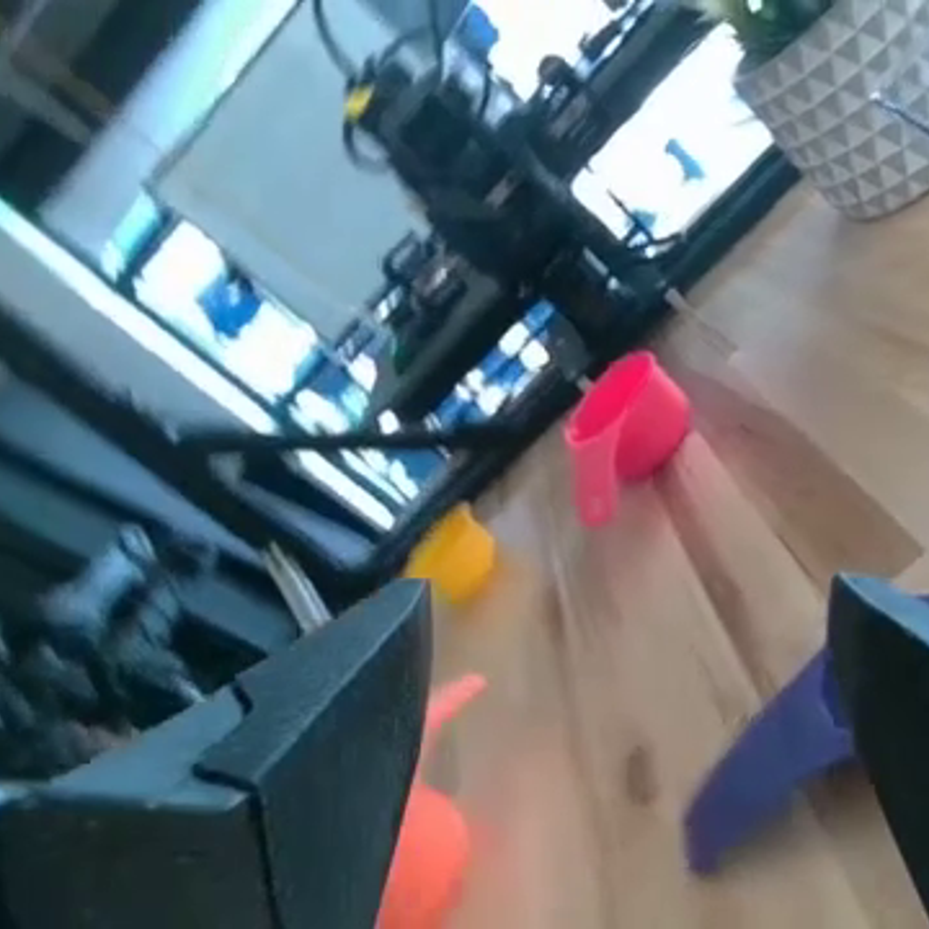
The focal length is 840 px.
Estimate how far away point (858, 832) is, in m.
0.267
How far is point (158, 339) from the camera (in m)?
3.458
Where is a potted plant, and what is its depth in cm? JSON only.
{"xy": [845, 55], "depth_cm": 47.6}
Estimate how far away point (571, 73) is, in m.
1.078
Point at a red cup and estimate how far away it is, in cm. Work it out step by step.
Position in the image: (628, 424)
Opposite edges: (573, 479), (672, 380)
Span in pixels = √((672 − 573)² + (479 − 380)²) = 140 px
Real span ≈ 9.2 cm
Distance from the camera = focal length × real span / span in pixels = 840 × 9.2 / 140 = 55.2 cm
